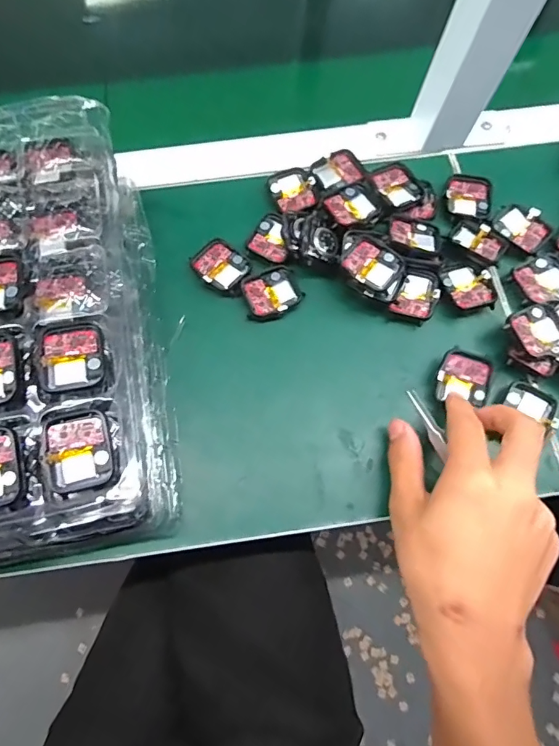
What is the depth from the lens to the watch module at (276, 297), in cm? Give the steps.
Opposite edges: (249, 315), (302, 293)
Actual size across the line of sight ~ 4.6 cm
Size in the image = sqrt((302 - 249)**2 + (315 - 293)**2) = 57 px
Focal length ~ 450 px
Distance from the camera = focal length * actual size / size in the image = 450 * 4.6 / 57 = 36.3 cm
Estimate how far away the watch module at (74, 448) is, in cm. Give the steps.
Opposite edges: (69, 418), (85, 489)
Actual size across the line of sight ~ 4.1 cm
Size in the image = sqrt((85 - 69)**2 + (489 - 418)**2) = 73 px
Distance from the camera = focal length * actual size / size in the image = 450 * 4.1 / 73 = 25.3 cm
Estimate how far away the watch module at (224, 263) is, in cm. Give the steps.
Opposite edges: (192, 257), (238, 291)
Actual size across the line of sight ~ 4.6 cm
Size in the image = sqrt((238 - 192)**2 + (291 - 257)**2) = 57 px
Distance from the camera = focal length * actual size / size in the image = 450 * 4.6 / 57 = 36.3 cm
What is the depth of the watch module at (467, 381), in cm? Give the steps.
Opposite edges: (436, 377), (491, 377)
Actual size across the line of sight ~ 4.0 cm
Size in the image = 491 - 436 = 55 px
Distance from the camera = focal length * actual size / size in the image = 450 * 4.0 / 55 = 32.7 cm
